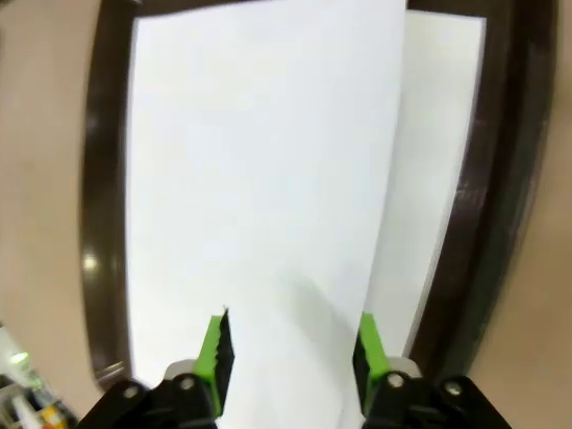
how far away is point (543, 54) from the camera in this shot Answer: 0.113 m.
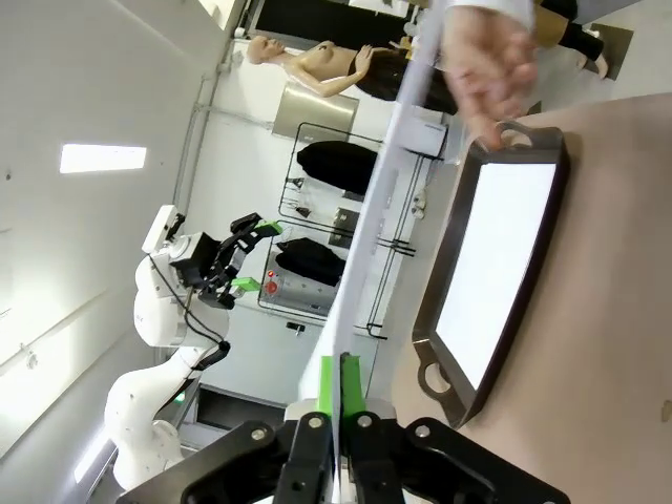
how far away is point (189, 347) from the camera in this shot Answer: 0.681 m.
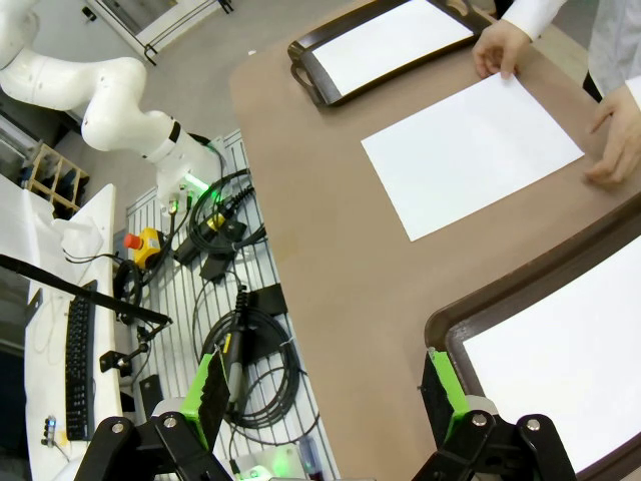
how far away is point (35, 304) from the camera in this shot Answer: 1.046 m.
